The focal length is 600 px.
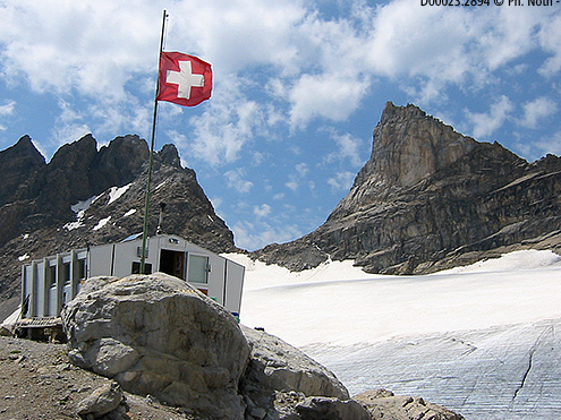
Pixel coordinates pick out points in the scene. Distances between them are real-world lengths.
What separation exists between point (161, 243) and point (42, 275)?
5.01 m

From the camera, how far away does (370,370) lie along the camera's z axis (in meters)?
27.3

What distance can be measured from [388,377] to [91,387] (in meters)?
18.7

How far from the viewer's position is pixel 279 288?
75.2 meters

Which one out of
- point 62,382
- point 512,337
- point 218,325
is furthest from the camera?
point 512,337

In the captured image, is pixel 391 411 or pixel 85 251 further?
pixel 85 251

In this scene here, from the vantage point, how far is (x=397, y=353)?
94.3 ft

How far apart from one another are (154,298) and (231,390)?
2086 mm

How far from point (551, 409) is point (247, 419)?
44.3 feet

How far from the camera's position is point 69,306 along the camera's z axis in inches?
436

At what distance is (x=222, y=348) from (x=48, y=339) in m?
4.30

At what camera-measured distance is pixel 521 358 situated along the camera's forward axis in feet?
79.0

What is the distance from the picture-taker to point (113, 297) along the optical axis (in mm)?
10497

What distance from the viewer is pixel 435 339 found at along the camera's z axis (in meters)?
29.6

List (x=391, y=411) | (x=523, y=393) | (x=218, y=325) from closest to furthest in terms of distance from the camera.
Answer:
1. (x=218, y=325)
2. (x=391, y=411)
3. (x=523, y=393)

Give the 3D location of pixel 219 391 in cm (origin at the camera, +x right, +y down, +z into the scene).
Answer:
(-105, 311, 1038)

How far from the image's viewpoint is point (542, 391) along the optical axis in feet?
68.7

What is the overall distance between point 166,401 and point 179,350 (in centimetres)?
90

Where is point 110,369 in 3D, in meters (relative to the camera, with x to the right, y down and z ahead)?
(-2.71, 2.55, 9.68)

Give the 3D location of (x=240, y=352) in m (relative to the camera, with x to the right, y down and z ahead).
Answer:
(-0.73, 2.64, 11.19)

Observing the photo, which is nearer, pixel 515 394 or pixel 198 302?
pixel 198 302

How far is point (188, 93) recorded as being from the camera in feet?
54.3
